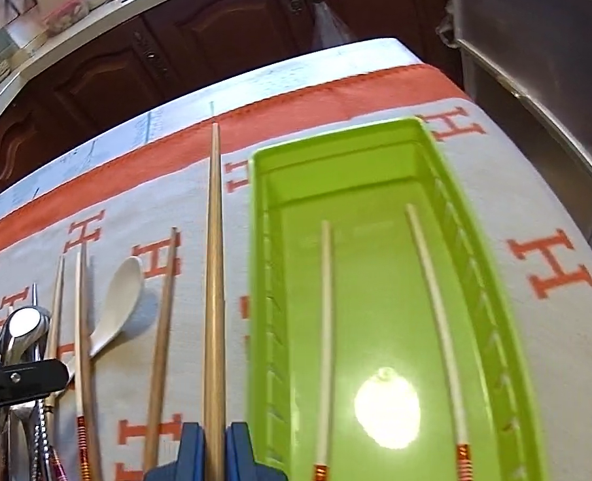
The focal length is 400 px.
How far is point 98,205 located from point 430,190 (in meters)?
0.311

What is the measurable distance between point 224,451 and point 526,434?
11.6 centimetres

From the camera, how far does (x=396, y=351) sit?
19.8cm

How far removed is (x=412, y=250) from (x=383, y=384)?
8.6 centimetres

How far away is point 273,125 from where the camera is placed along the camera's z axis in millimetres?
372

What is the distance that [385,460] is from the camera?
163mm

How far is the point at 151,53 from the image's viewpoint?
0.872 m

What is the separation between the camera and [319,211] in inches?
10.93

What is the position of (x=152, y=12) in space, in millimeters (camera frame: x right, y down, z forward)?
(-298, -563, 802)

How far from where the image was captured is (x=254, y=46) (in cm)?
91.7

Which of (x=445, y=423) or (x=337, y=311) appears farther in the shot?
(x=337, y=311)

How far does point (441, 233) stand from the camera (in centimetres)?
23.9

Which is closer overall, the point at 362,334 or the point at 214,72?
the point at 362,334

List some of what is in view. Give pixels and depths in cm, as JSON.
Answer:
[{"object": "green tray", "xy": [499, 351], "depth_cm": 15.8}, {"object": "brown chopstick", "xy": [213, 272], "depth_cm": 15.4}]

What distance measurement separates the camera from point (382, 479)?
0.157 m

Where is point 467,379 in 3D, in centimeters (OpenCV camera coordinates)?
(8.8, 6.3, 17.8)

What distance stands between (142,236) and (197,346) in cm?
12.9

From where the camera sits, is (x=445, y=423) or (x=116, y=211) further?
(x=116, y=211)
